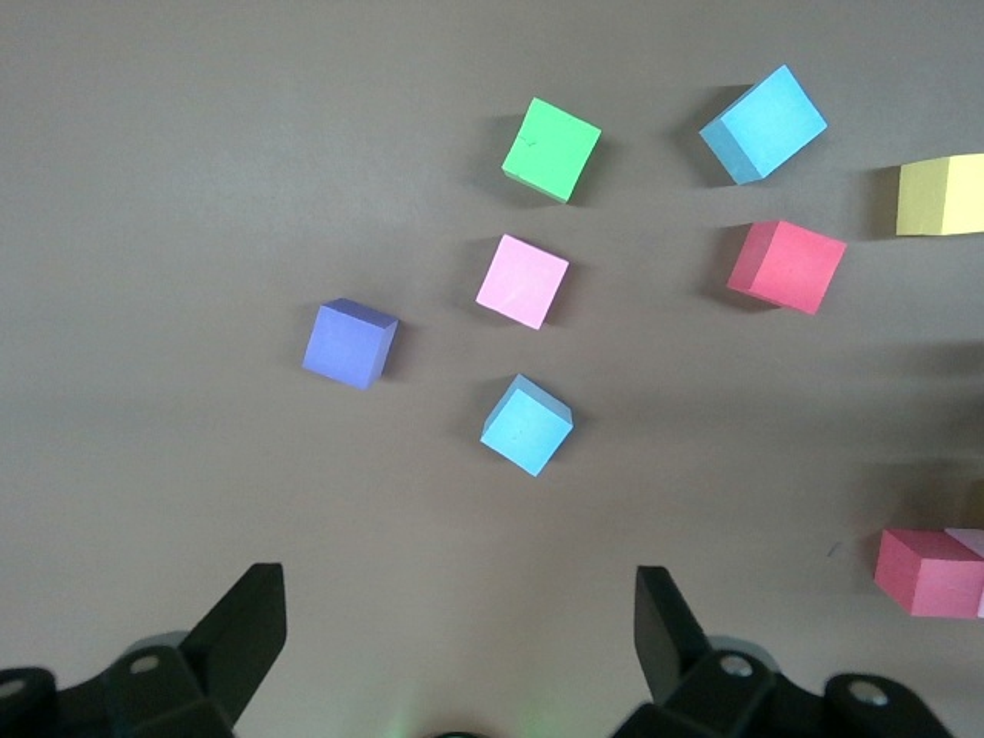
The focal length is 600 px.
**If the robot finishes with the green cube @ (555, 142) and moves on to the pink block @ (787, 262), is its sideways motion in the image to the right or left?**
right

**Would it be false to say the red block @ (927, 572) is to the right of the light blue block @ (528, 426) from the camera's view?**
no

**Knock the light blue block @ (528, 426) into the red block @ (927, 572): which way does the red block @ (927, 572) go on camera, left or right?**
right

**In the camera view, does sliding the pink block @ (787, 262) away from the green cube @ (555, 142) mean moving it right or left?**
right

**Rotate this image 180 degrees: would the pink block @ (787, 262) then appear higher than the green cube @ (555, 142)?**
yes

